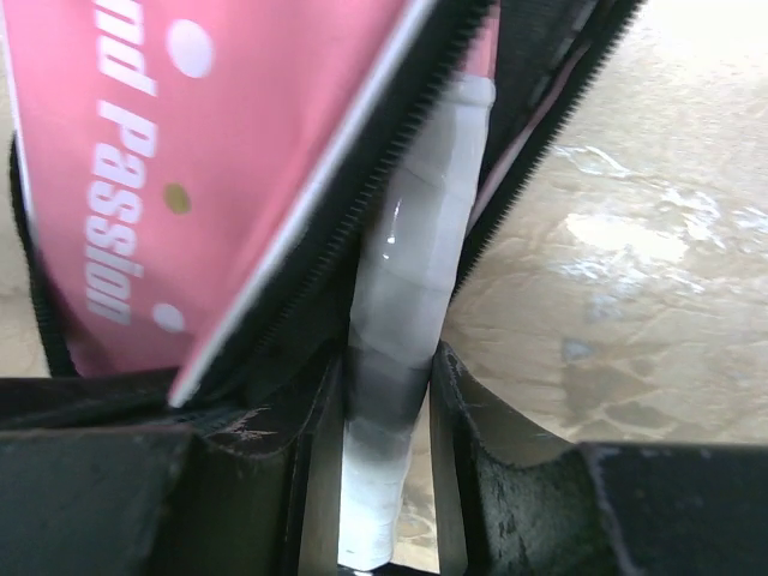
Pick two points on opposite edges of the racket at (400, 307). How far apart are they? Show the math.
Actual span ≈ 2.5 cm
Endpoints: (353, 296), (443, 317)
Span in the image = sqrt((443 - 353)^2 + (317 - 296)^2) = 92 px
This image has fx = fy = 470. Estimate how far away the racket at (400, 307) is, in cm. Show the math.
Depth = focal length * actual span / span in the image = 470 * 2.5 / 92 = 12.8 cm
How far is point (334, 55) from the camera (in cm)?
9.3
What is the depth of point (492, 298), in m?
0.15
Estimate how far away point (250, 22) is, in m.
0.10
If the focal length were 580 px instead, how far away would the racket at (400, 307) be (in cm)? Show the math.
Depth = focal length * actual span / span in the image = 580 * 2.5 / 92 = 15.8 cm
